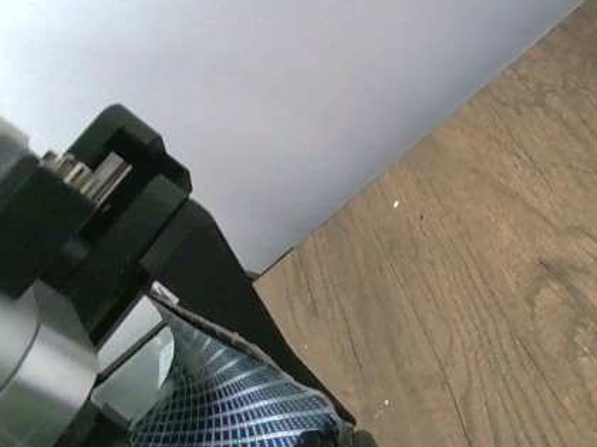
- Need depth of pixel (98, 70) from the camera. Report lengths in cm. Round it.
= 54
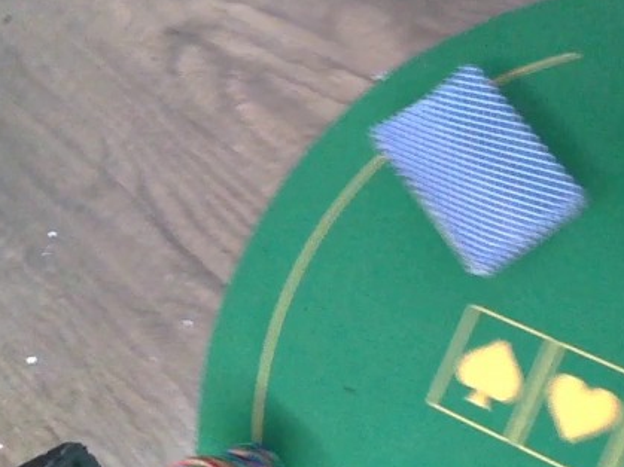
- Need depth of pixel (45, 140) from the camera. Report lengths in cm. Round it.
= 40
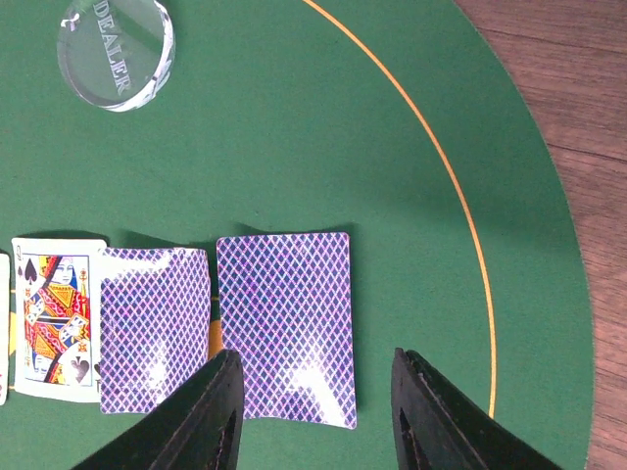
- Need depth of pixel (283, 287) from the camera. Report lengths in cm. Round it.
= 17
